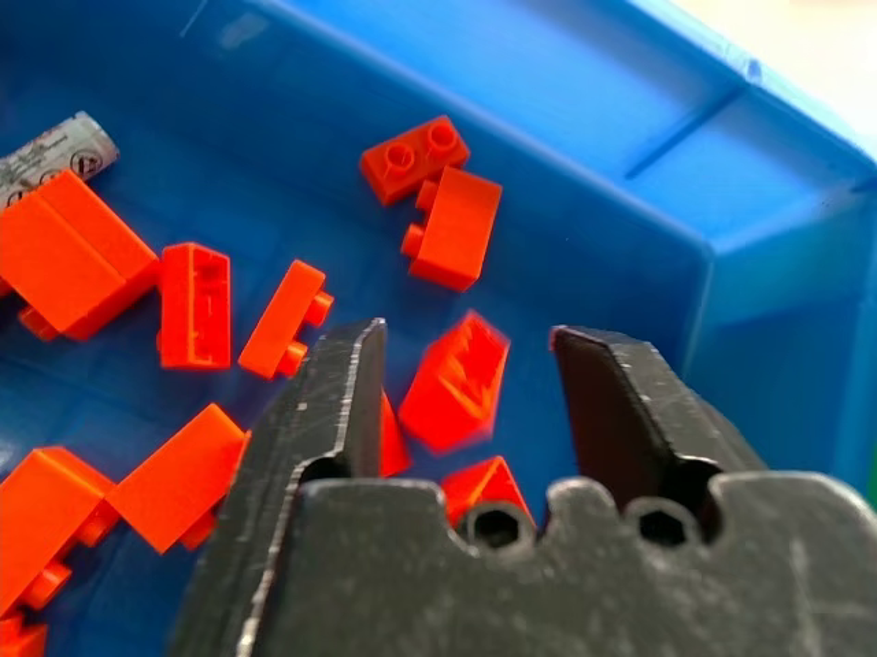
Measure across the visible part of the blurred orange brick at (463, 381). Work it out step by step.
Physical size ≈ 4.0 cm
Opposite edges: (432, 449), (489, 325)
Apparent size = √((489 − 432)² + (449 − 325)²) = 136 px
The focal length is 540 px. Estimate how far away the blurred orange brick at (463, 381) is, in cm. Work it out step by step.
Depth = focal length × physical size / apparent size = 540 × 4.0 / 136 = 15.9 cm
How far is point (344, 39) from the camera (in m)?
0.187
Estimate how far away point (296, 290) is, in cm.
15.6
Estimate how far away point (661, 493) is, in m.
0.066
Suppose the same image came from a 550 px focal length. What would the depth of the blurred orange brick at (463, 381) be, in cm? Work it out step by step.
Depth = focal length × physical size / apparent size = 550 × 4.0 / 136 = 16.2 cm
